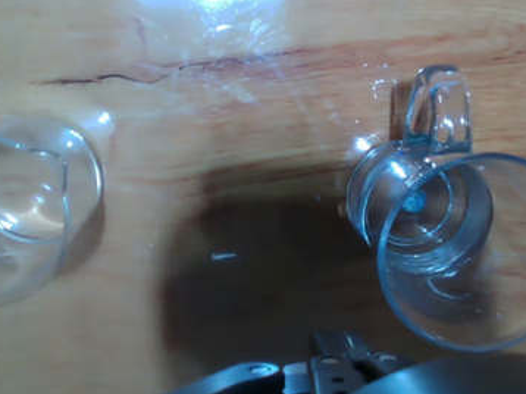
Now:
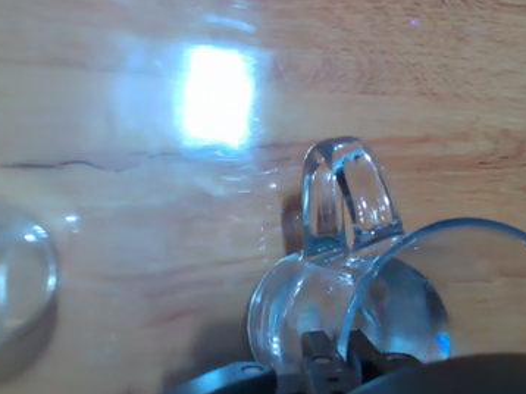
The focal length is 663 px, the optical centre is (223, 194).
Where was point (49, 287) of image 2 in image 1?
[97, 193]
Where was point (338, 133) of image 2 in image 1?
[361, 36]
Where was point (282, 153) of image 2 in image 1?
[307, 59]
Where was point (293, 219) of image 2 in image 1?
[317, 121]
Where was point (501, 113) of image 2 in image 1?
[518, 9]
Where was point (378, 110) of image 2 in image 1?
[398, 12]
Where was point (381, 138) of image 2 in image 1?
[401, 39]
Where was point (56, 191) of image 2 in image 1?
[95, 104]
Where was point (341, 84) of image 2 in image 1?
out of view
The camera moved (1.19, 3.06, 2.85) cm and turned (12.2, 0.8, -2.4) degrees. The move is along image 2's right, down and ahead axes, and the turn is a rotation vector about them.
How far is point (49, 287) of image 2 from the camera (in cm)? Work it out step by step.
In image 1: (97, 193)
Lens distortion: small
With the camera's turn undone = (97, 193) rotated by (-12.2, -0.8, 2.4) degrees = (82, 331)
Disparity in y = 331 - 287 = 44 px
Pixels from centre = 331 - 194 = 137 px
Depth = (focal length × move down - pixels from centre × move ahead) / disparity = (663 × 3.06 - 137 × 2.85) / 44 = (2028.78 - 390.45) / 44 = 1638.33 / 44 = 37.2 cm
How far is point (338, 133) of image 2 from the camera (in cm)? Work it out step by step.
In image 1: (361, 36)
Lens distortion: small
With the camera's turn undone = (361, 36) rotated by (-12.2, -0.8, 2.4) degrees = (351, 186)
Disparity in y = 186 - 133 = 53 px
Pixels from centre = 186 - 194 = -8 px
Depth = (focal length × move down - pixels from centre × move ahead) / disparity = (663 × 3.06 - (-8) × 2.85) / 53 = (2028.78 - (-22.8)) / 53 = 2051.58 / 53 = 38.7 cm
